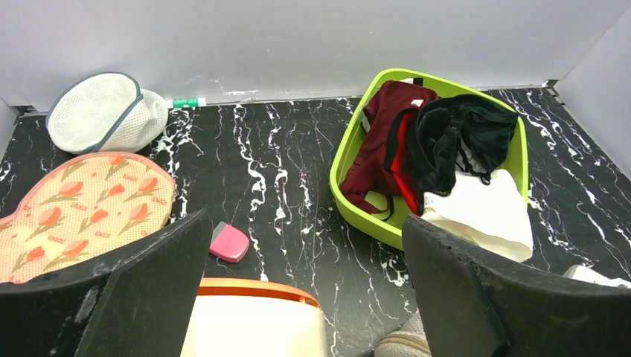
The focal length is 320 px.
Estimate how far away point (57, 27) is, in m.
0.486
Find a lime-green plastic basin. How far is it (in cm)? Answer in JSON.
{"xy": [377, 228], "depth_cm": 42.4}
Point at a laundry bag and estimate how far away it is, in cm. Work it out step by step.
Position in the image: (108, 115)
Endpoints: (47, 115), (167, 110)
Size in the image = √((167 − 47)² + (115 − 110)²) = 120 px
Actual size ≈ 18.6 cm
Distance = focal length × actual size / size in the image = 320 × 18.6 / 120 = 49.6 cm
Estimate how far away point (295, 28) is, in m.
0.562
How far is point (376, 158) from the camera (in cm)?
51.2
